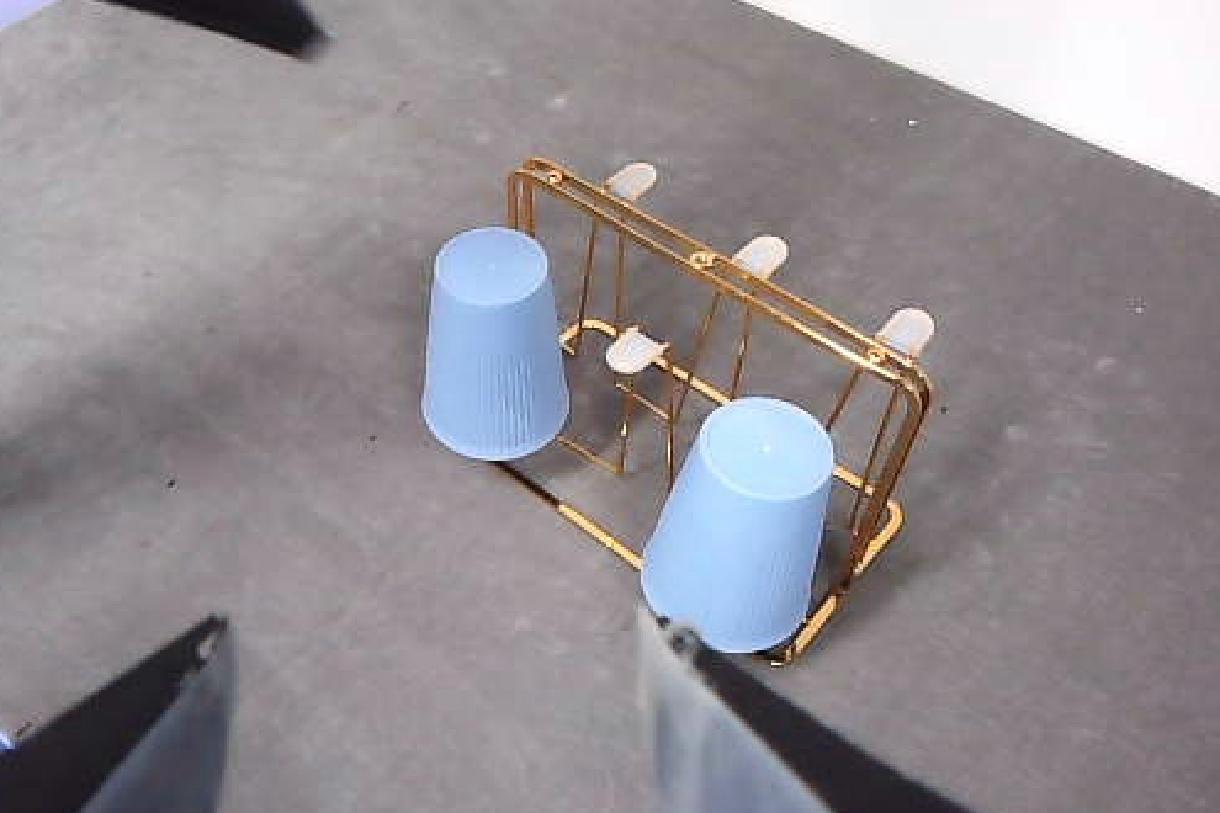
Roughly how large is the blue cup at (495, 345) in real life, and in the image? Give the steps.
Real span ≈ 12.2 cm
Edge pixels: (495, 227), (495, 459)
Span in pixels = 459 − 227 = 232 px
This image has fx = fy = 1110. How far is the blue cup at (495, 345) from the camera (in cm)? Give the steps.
Depth = focal length × real span ÷ span in pixels = 1110 × 12.2 ÷ 232 = 58.4 cm
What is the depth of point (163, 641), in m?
0.590
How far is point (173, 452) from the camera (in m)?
0.665
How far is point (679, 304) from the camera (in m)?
0.720
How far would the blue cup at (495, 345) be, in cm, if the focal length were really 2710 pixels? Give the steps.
Depth = focal length × real span ÷ span in pixels = 2710 × 12.2 ÷ 232 = 142.5 cm
